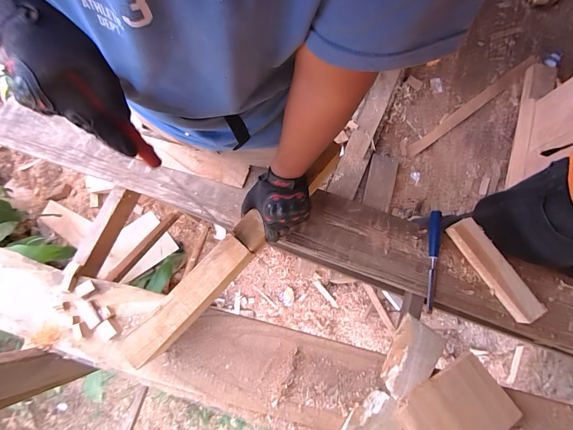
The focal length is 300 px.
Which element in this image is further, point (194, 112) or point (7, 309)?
point (7, 309)

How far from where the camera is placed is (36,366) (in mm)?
652

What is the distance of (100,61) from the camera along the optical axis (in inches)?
11.91

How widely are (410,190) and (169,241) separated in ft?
3.758

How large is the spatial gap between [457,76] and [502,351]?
126.3 centimetres

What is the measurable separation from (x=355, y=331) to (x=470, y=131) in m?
1.087

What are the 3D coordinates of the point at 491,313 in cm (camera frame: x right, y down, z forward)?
(44.3, 21.2, 64.7)

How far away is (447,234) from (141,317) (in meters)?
0.712

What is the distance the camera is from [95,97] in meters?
0.308

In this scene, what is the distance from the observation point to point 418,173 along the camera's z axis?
4.539 feet

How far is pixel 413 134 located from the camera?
143.3 cm

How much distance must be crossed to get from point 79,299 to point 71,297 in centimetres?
2.2

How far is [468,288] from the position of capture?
65.8cm

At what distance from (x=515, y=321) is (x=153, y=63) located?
79.6 centimetres

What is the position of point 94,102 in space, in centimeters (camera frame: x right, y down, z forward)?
(-20.1, -11.8, 30.8)

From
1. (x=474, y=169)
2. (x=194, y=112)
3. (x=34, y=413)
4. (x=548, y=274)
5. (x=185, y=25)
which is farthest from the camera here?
(x=34, y=413)

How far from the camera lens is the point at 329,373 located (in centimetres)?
61.8

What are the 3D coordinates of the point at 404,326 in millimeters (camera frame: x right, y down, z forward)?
(249, 236, 631)

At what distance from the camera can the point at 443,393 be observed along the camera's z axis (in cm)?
57.2

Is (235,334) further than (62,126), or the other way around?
(62,126)

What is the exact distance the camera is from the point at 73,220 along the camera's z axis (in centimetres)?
138.8

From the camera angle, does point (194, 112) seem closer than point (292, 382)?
Yes

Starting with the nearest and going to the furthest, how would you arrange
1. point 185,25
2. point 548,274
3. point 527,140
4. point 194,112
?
point 185,25
point 194,112
point 548,274
point 527,140
